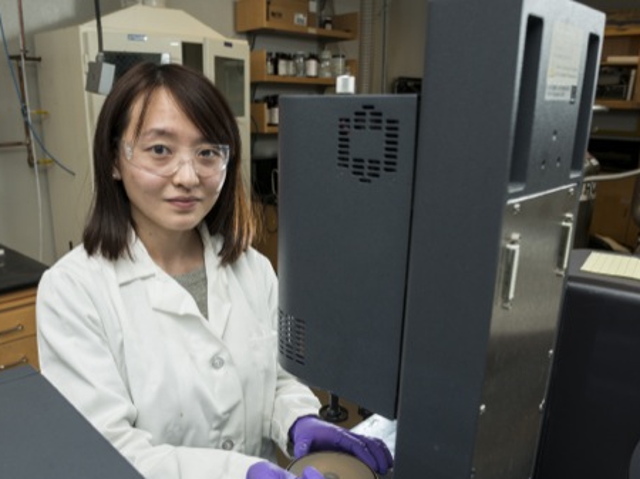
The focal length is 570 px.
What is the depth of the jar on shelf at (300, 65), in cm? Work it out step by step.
Opposite edges: (299, 52), (299, 76)
Physical size ~ 16.3 cm
Size in the image = 76 - 52 = 24 px
Depth = focal length * physical size / size in the image = 570 * 16.3 / 24 = 387.1 cm
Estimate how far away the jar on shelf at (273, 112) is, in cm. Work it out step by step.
Opposite edges: (272, 94), (273, 125)
Physical size ~ 20.4 cm
Size in the image = sqrt((273 - 272)**2 + (125 - 94)**2) = 31 px
Depth = focal length * physical size / size in the image = 570 * 20.4 / 31 = 375.1 cm
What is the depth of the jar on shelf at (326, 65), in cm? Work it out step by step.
Opposite edges: (325, 50), (325, 77)
Physical size ~ 19.1 cm
Size in the image = 77 - 50 = 27 px
Depth = focal length * physical size / size in the image = 570 * 19.1 / 27 = 403.2 cm
